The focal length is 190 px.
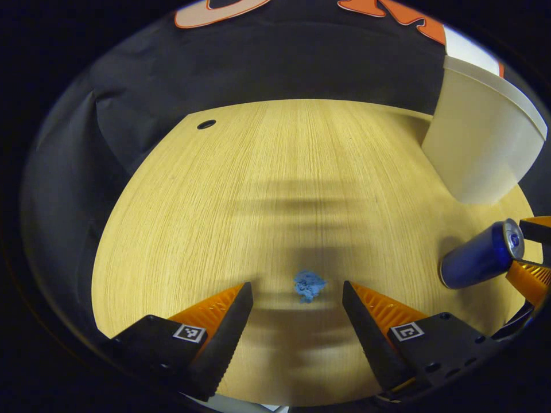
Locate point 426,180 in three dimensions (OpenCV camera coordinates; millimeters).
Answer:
(251, -53, 231)

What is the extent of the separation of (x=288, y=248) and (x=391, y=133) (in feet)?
1.179

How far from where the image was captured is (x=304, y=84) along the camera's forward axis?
16.58 inches

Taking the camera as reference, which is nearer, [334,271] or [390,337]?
[390,337]

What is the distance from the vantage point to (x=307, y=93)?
1.472 ft

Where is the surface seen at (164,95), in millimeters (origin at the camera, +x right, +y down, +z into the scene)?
(-388, -419, 420)

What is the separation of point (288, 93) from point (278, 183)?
40.4 centimetres

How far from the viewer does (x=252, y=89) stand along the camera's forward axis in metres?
0.442

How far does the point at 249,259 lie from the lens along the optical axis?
0.196 meters

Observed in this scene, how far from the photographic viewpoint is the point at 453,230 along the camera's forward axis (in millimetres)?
169

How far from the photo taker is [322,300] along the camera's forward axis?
0.157m

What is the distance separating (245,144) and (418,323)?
1.218ft

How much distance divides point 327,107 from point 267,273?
475 millimetres

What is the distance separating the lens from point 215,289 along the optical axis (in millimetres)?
177

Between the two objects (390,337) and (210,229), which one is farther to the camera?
(210,229)

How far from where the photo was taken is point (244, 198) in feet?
0.823

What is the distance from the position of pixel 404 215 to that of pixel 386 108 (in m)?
0.451

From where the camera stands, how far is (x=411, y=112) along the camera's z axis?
40.4cm

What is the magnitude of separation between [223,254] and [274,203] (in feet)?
0.320

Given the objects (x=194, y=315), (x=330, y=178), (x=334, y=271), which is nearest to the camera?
(x=194, y=315)

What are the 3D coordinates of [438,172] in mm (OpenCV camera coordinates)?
(294, -74, 231)

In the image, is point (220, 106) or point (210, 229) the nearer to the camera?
point (210, 229)

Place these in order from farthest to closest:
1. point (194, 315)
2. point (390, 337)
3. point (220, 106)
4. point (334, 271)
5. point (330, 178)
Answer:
point (220, 106) → point (330, 178) → point (334, 271) → point (194, 315) → point (390, 337)
